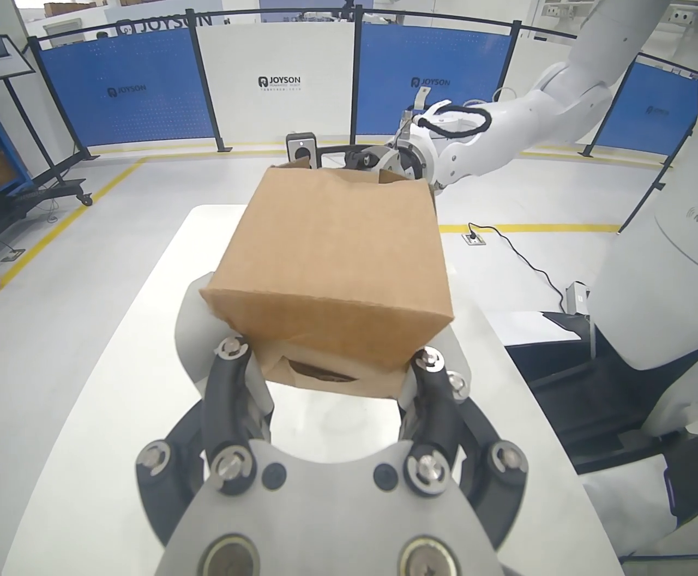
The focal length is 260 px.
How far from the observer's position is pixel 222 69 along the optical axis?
2.362m

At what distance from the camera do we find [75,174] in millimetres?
2465

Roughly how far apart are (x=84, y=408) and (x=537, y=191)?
10.238 feet

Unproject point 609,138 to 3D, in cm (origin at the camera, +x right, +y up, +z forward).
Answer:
(362.8, 203.2, 308.0)

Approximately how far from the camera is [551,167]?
271.0 centimetres

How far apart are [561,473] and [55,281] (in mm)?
2139

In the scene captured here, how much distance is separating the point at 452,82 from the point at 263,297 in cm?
348.6

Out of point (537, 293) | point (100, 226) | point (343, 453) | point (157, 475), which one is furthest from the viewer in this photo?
point (100, 226)

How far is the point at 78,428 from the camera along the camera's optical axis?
284 millimetres

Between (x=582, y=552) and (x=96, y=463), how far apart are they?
20.35 inches

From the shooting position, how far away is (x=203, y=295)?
0.081m

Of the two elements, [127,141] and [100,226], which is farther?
[127,141]

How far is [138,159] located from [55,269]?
190.5cm

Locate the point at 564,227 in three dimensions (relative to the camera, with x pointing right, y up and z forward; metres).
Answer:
(1.731, 0.496, 1.864)

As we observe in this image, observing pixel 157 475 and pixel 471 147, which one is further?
pixel 471 147

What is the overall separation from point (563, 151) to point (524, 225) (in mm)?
2338

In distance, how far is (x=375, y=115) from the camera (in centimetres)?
275.0

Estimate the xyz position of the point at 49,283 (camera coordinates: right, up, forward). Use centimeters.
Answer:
(-158.7, 5.6, 135.0)

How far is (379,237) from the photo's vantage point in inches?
3.50

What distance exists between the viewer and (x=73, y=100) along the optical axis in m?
2.379

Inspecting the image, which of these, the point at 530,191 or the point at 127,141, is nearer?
the point at 530,191

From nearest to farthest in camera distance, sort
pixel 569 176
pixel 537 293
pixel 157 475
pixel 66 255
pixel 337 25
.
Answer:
pixel 157 475
pixel 537 293
pixel 66 255
pixel 337 25
pixel 569 176

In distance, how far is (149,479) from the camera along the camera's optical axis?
0.064 meters
